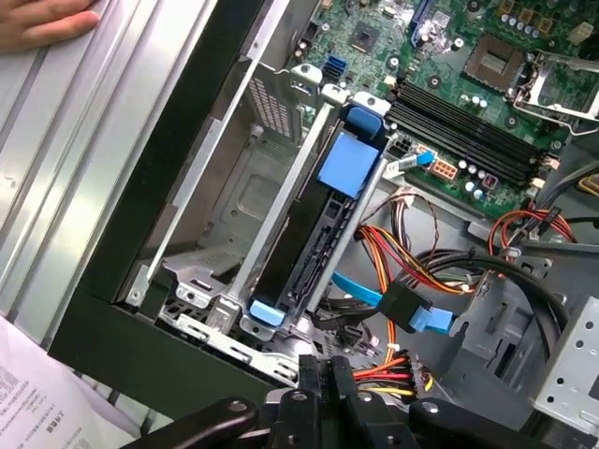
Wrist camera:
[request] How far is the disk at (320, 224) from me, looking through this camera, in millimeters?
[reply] 186 mm
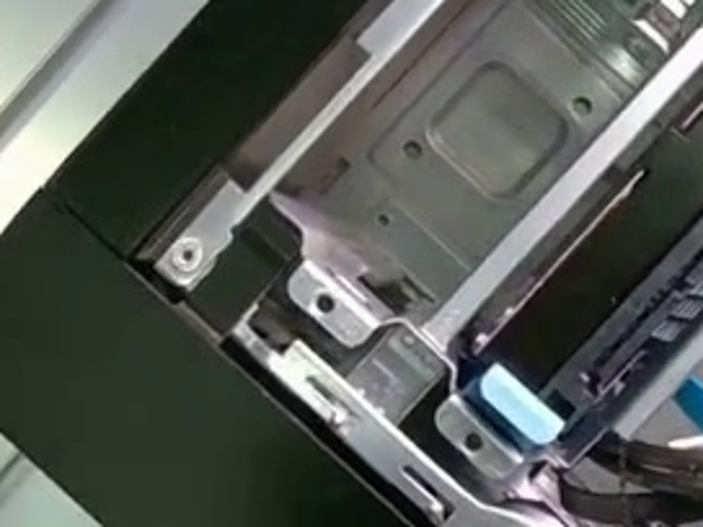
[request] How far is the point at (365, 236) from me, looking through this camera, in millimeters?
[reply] 341 mm
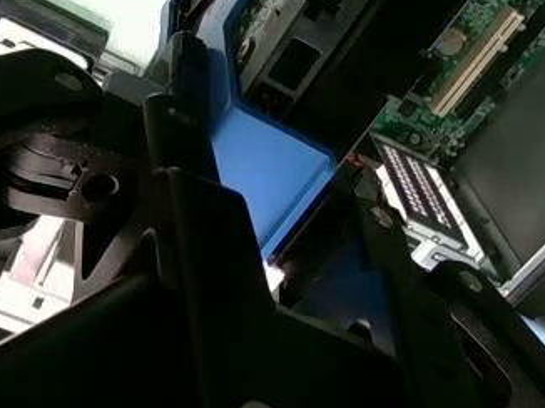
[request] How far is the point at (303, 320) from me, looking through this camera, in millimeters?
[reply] 92 mm
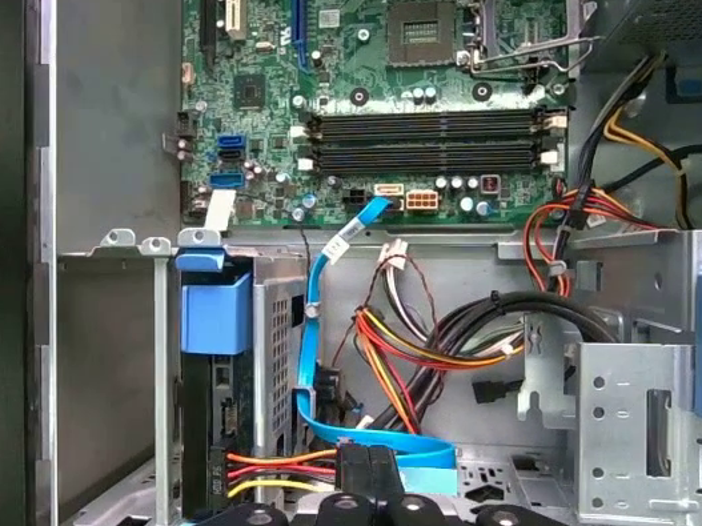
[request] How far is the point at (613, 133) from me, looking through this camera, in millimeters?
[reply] 282 mm
